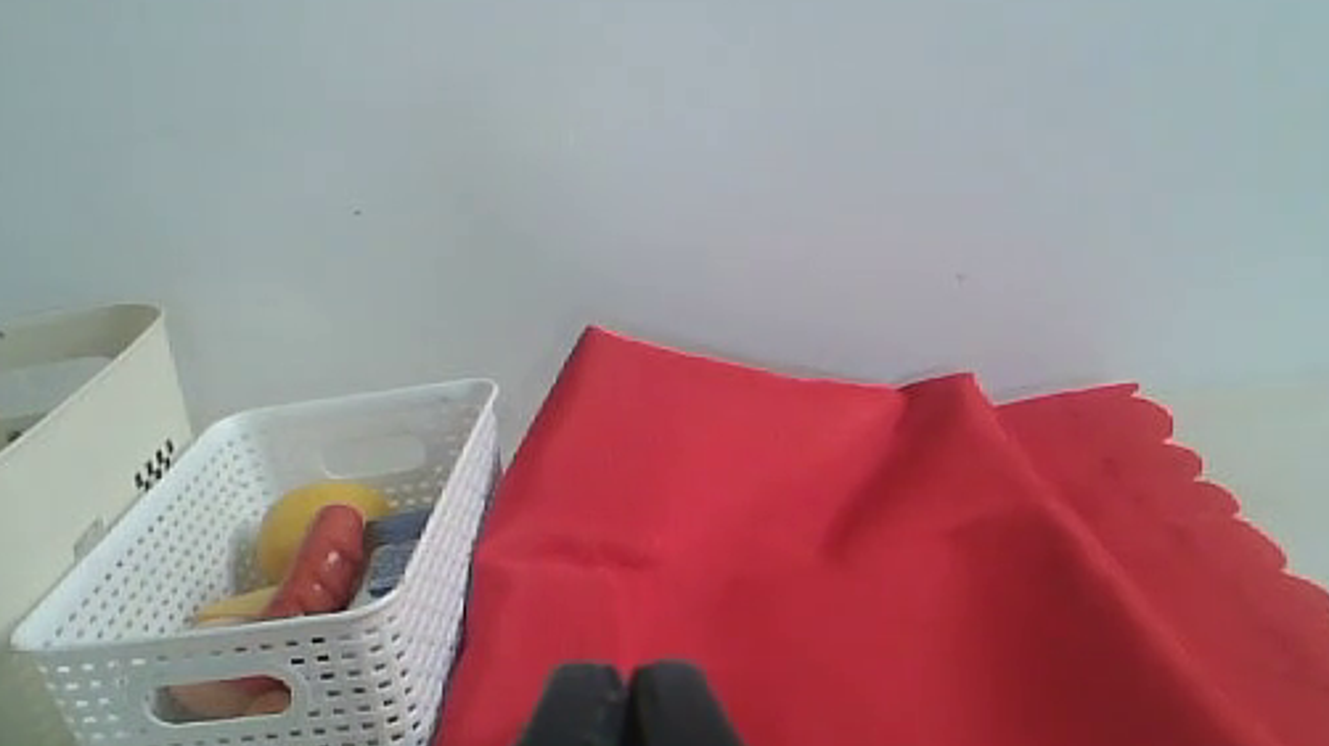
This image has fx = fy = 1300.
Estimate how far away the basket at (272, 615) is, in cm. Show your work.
Actual size ≈ 16.0 cm
Edges: (17, 646), (464, 592)
Size in the image = √((464 − 17)² + (646 − 592)²) = 450 px
Distance = focal length × actual size / size in the image = 1300 × 16.0 / 450 = 46.2 cm
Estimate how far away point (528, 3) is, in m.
0.628
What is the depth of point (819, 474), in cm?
60.8
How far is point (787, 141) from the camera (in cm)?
64.6
